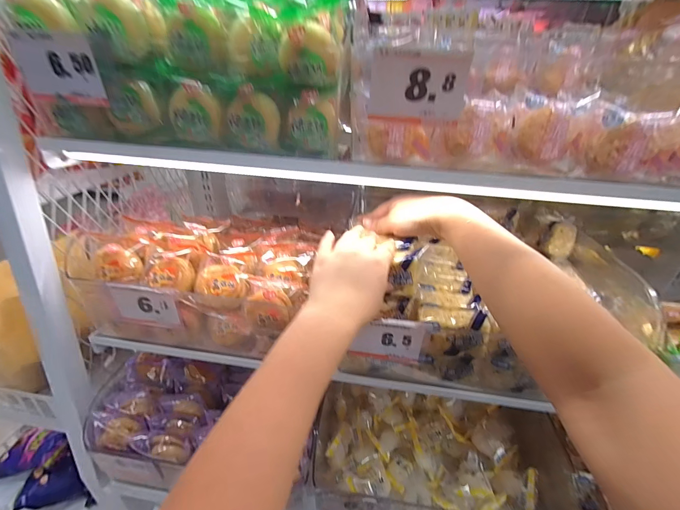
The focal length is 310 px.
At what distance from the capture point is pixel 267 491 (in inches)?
8.12

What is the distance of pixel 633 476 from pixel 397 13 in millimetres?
823

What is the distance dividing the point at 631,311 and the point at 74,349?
70.8cm

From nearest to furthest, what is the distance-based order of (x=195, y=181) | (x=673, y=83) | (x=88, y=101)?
(x=88, y=101) < (x=673, y=83) < (x=195, y=181)

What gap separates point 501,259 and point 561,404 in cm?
11.6

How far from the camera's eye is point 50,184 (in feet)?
1.315

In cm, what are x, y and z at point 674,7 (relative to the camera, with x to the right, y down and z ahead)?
(43.2, -31.9, 40.7)

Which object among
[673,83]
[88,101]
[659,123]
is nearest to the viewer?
[659,123]

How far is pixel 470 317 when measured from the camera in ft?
1.127

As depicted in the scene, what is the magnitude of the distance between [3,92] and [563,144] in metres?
0.546

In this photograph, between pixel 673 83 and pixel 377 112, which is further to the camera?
pixel 673 83

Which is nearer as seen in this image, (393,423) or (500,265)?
(500,265)

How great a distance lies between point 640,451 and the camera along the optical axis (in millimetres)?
180

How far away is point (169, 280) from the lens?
379 millimetres

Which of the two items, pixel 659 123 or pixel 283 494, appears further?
pixel 659 123

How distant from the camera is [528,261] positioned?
261 millimetres

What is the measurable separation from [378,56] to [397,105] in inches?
1.62

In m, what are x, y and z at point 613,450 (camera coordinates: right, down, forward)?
(0.166, 0.119, 0.191)

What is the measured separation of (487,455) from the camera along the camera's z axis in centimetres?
49.8

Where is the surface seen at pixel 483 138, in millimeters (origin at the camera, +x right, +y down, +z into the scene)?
(131, -107, 288)

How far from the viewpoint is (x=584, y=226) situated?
764 millimetres

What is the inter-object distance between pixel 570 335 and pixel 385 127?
8.85 inches

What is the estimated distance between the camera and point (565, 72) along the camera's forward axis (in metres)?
0.386
